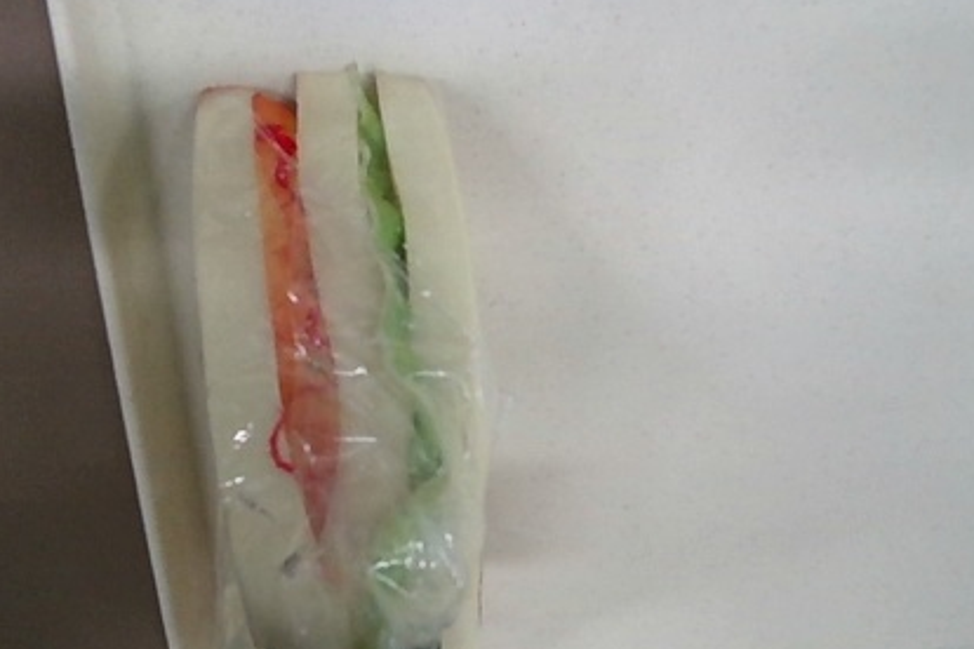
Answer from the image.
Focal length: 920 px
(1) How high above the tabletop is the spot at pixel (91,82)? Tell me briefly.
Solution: It's 0 centimetres up.
